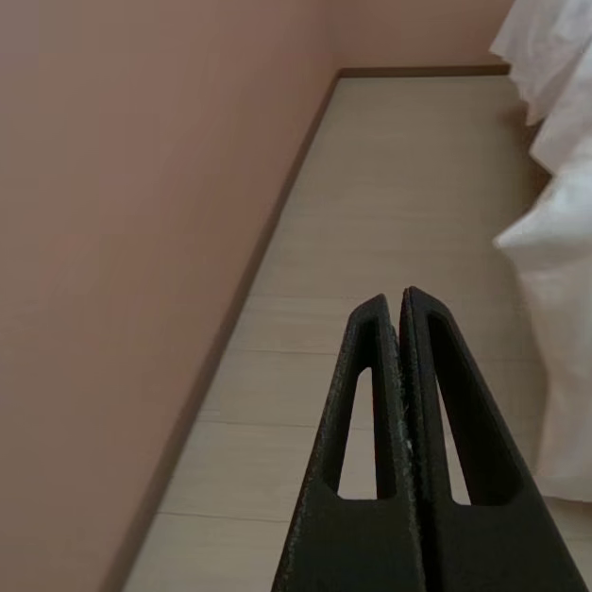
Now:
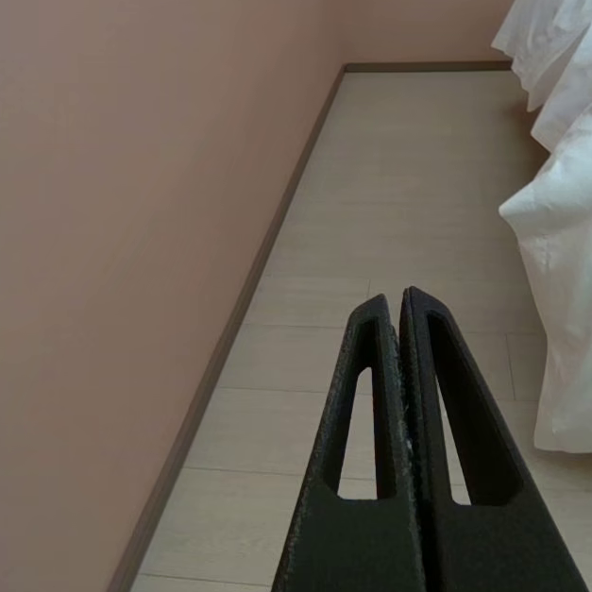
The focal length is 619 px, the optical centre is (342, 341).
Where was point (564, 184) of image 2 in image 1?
[568, 215]
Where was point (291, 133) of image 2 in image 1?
[281, 144]
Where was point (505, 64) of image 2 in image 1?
[503, 70]
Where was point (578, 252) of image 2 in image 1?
[583, 289]
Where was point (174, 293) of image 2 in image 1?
[147, 325]
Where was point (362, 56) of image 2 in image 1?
[357, 61]
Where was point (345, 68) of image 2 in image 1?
[339, 73]
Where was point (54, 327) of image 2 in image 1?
[0, 380]
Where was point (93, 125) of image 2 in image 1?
[47, 152]
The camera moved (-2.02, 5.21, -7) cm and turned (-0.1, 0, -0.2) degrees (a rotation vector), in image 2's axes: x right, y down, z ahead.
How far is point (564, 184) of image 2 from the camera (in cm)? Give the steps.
In image 1: (568, 215)
Lens distortion: small
With the camera's turn undone = (568, 215) rotated by (0.1, 0, 0.2) degrees = (569, 215)
Disparity in y = 215 - 184 = 31 px
Pixels from centre = 215 - 341 = -126 px
Depth = (focal length * move down - pixels from centre * move ahead) / disparity = (619 * 5.21 - (-126) * (-7)) / 31 = (3224.99 - 882) / 31 = 2342.99 / 31 = 75.6 cm
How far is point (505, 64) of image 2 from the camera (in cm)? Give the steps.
In image 1: (503, 70)
Lens distortion: small
With the camera's turn undone = (503, 70) rotated by (0.1, 0, 0.2) degrees = (504, 69)
Disparity in y = 69 - 64 = 5 px, too small to triangulate
Estimated depth ≈ 274.8 cm
